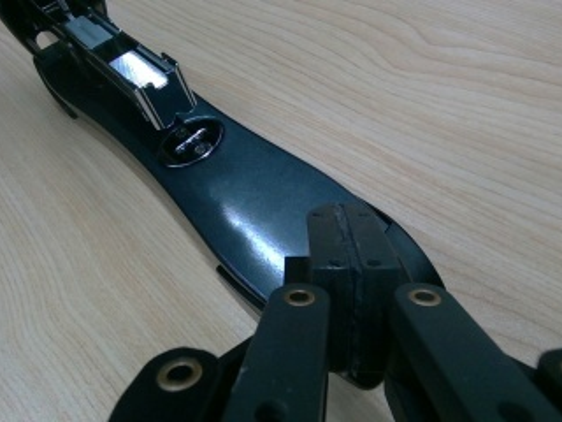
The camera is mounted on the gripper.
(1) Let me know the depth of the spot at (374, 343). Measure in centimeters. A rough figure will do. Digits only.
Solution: 7
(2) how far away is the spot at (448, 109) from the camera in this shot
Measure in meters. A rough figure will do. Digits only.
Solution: 0.16
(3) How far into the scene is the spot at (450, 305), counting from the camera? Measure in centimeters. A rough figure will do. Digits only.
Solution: 6
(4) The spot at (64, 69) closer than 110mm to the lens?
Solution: No
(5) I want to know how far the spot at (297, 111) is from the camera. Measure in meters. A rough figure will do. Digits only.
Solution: 0.18
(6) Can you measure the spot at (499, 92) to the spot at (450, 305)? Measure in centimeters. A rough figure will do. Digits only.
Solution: 13
